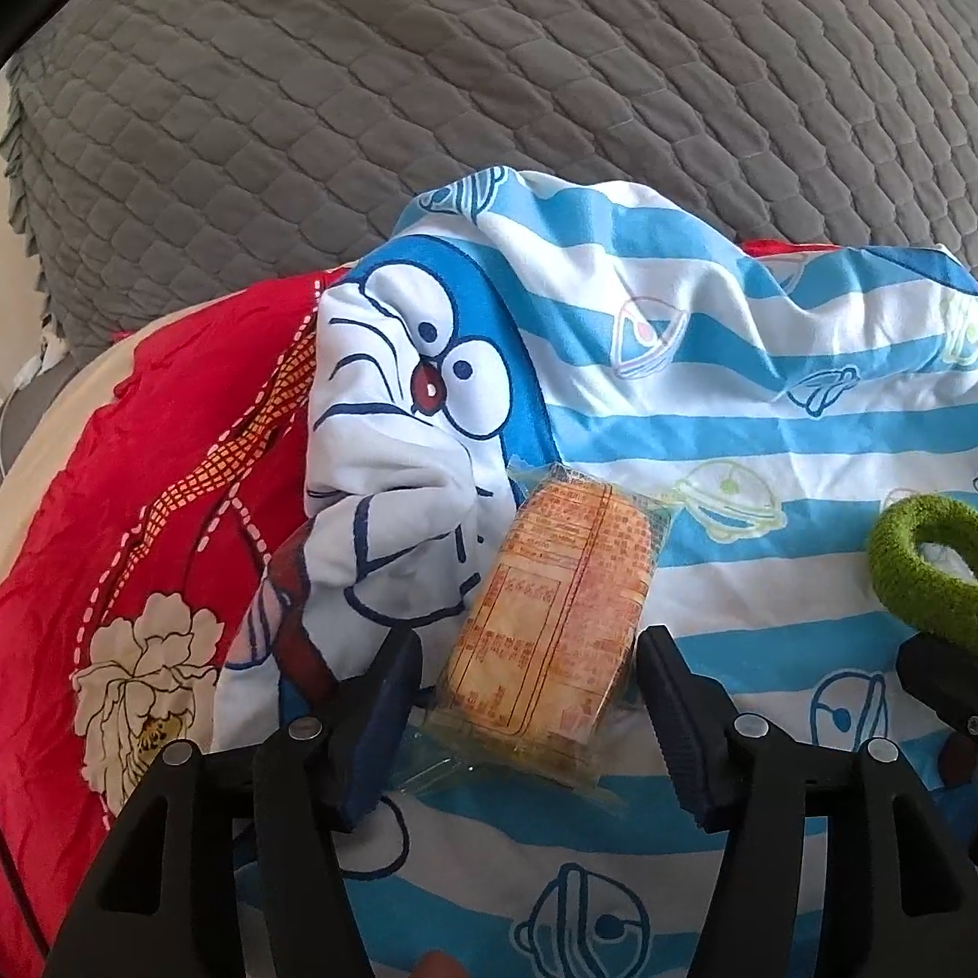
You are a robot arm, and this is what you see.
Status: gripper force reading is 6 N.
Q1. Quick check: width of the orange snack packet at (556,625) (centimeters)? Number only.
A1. 3.8

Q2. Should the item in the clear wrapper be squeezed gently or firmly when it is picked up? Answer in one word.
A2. Gently

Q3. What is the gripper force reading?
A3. The gripper force reading is 6 N.

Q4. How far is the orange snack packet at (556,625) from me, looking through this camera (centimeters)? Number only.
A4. 10.4

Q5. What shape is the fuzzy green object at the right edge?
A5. A ring with a hole

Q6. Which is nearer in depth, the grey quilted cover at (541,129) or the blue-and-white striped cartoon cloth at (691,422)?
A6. blue-and-white striped cartoon cloth

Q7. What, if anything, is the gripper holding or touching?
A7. The gripper's open jaws are on either side of a clear-wrapped orange packet, but they don't appear to be gripping it.

